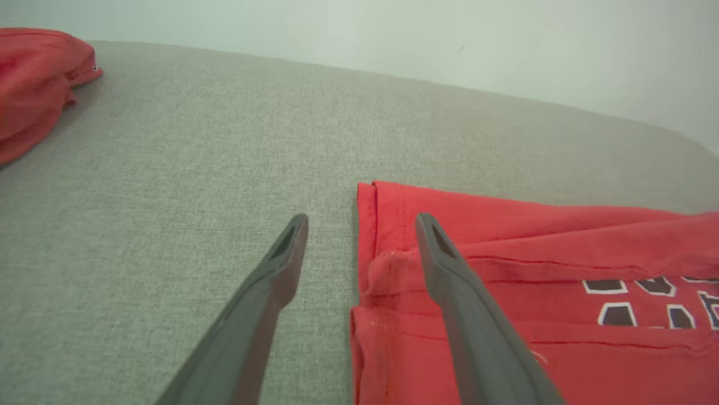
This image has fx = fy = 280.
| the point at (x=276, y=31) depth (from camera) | 17.0 inches |
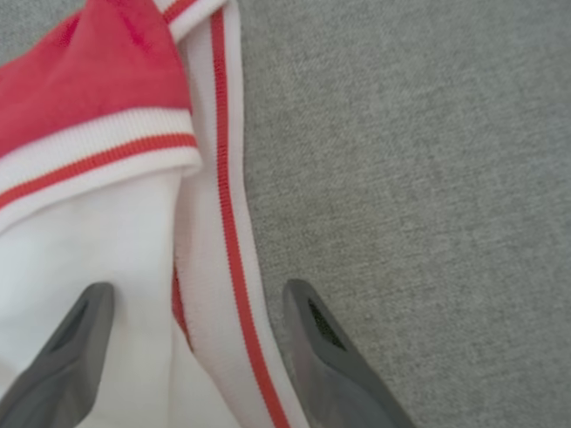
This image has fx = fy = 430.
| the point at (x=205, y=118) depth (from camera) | 4.6 inches |
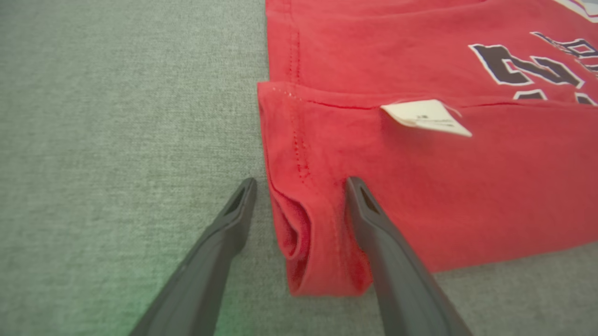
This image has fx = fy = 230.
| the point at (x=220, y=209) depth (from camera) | 3.6 inches |
